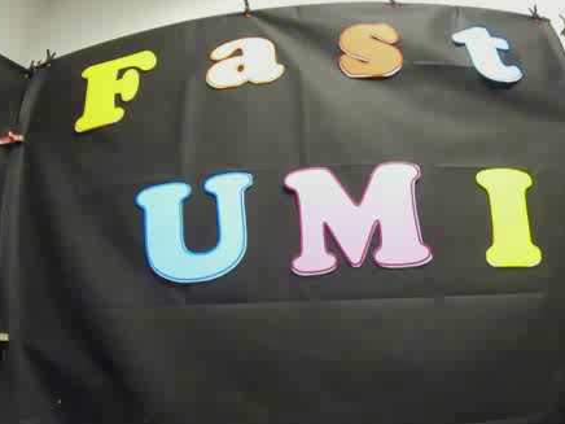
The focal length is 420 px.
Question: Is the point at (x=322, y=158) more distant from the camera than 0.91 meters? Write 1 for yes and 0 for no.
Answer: 1

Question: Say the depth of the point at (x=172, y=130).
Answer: 1.32 meters

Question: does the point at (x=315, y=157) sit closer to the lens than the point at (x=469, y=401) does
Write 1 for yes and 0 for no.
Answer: 0

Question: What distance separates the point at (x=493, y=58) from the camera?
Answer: 1.24 meters

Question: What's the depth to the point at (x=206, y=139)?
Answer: 1.27 meters

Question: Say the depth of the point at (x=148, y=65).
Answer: 1.51 meters

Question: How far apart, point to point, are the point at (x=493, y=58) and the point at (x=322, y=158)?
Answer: 0.75 meters

